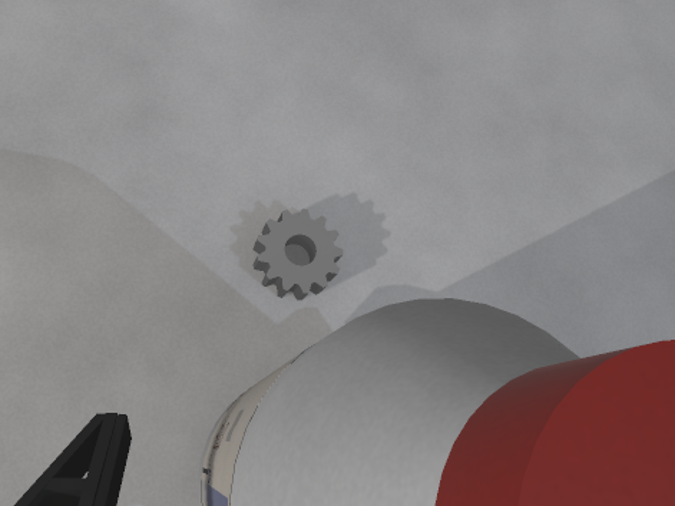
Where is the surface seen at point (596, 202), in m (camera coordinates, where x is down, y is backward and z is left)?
(-0.016, -0.217, -0.081)

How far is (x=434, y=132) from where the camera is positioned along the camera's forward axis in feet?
0.688

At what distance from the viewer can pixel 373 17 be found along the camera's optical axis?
216mm

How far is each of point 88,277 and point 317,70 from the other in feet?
0.302

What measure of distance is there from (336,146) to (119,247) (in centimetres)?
6.9

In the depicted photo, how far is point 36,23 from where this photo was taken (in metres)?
0.187

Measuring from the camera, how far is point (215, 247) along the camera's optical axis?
0.182m

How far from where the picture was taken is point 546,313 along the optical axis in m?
0.202

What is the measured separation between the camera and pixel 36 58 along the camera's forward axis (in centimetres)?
18.4

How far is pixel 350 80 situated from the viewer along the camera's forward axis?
0.207 meters

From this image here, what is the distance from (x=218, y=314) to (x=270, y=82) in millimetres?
72

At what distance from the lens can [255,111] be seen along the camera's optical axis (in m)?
0.197

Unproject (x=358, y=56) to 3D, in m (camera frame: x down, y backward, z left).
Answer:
(-0.061, -0.211, -0.007)
